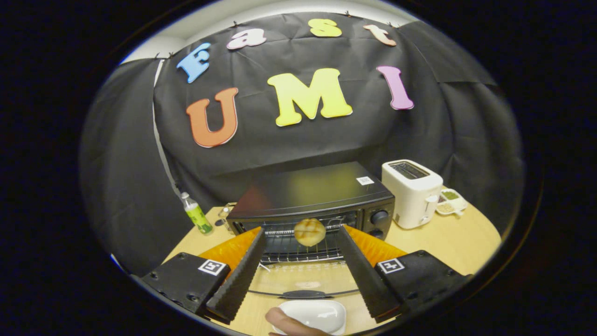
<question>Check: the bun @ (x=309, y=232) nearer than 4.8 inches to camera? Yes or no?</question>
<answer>no</answer>
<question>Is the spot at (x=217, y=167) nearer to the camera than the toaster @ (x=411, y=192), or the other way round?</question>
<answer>It's the toaster @ (x=411, y=192).</answer>
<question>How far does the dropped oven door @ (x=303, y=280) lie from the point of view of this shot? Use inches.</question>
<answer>The dropped oven door @ (x=303, y=280) sits about 10.2 inches away.</answer>
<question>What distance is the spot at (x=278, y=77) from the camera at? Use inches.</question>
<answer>Estimated at 22.8 inches.</answer>
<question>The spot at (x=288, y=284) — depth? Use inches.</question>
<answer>9.8 inches.</answer>
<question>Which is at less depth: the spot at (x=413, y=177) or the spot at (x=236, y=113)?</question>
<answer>The spot at (x=413, y=177) is in front.</answer>
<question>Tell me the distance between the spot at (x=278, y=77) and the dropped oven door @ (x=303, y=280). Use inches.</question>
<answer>That's roughly 33.9 inches.</answer>
